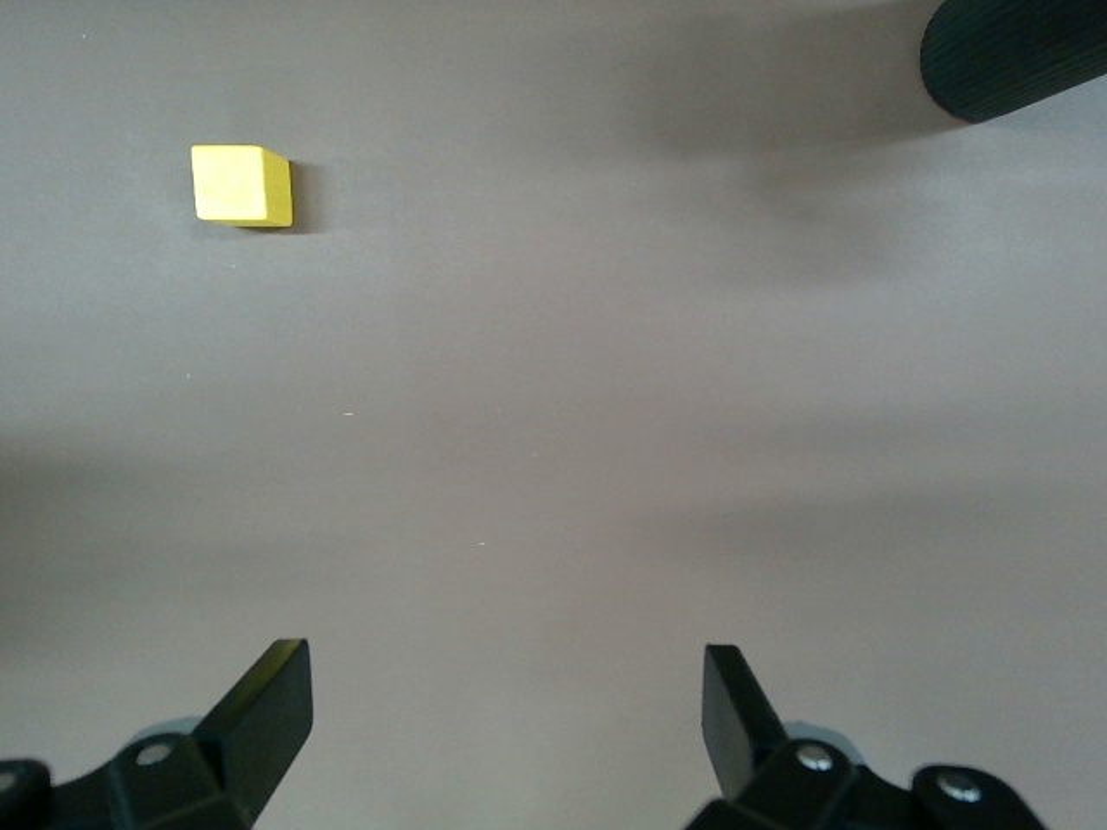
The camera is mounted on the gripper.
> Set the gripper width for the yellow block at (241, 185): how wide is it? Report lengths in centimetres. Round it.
7
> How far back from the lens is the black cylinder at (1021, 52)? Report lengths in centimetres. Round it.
39
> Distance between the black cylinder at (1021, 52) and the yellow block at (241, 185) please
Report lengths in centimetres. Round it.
50
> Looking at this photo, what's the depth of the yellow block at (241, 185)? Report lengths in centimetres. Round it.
45
